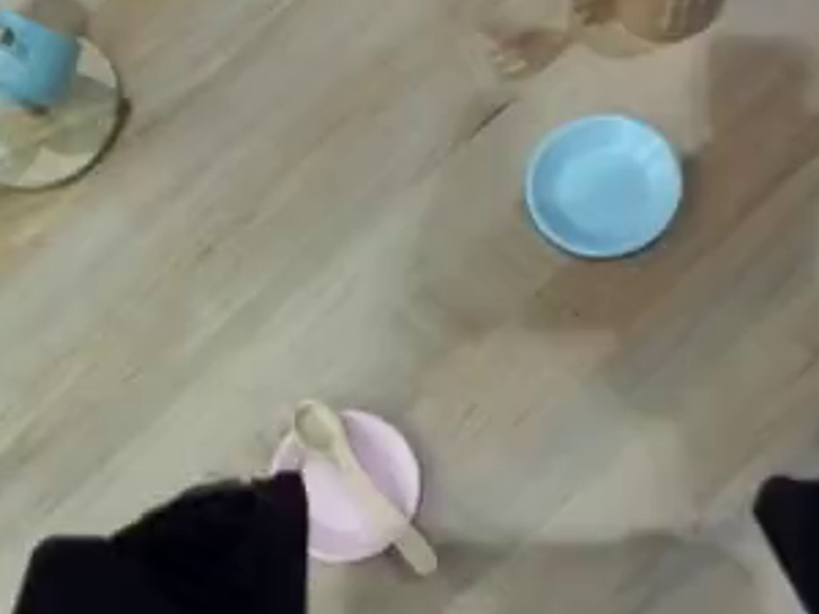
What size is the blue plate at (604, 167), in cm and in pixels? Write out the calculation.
True size ≈ 7.7 cm
Edges: (528, 186), (681, 186)
Size in the image = 681 − 528 = 153 px
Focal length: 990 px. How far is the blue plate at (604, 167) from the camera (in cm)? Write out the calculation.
Depth = focal length × true size / size in the image = 990 × 7.7 / 153 = 49.8 cm
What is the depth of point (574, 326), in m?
0.518
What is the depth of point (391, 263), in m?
0.542
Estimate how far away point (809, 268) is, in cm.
50.3
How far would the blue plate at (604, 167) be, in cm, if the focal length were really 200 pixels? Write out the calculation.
Depth = focal length × true size / size in the image = 200 × 7.7 / 153 = 10.1 cm
